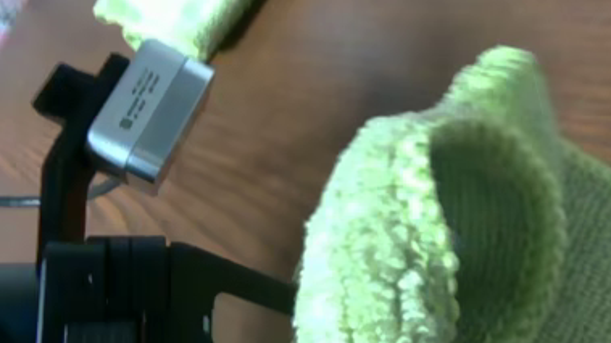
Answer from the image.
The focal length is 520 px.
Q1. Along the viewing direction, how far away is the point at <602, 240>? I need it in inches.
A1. The camera is 4.8 inches from the point at <602, 240>.

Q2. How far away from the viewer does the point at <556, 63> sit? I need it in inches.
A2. Approximately 8.0 inches.

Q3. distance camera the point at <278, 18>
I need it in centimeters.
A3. Estimated at 35.0 centimeters.

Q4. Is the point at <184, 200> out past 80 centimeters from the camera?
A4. no

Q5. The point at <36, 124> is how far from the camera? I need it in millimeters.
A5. The point at <36, 124> sits about 559 millimeters away.

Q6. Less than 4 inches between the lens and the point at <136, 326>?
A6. no

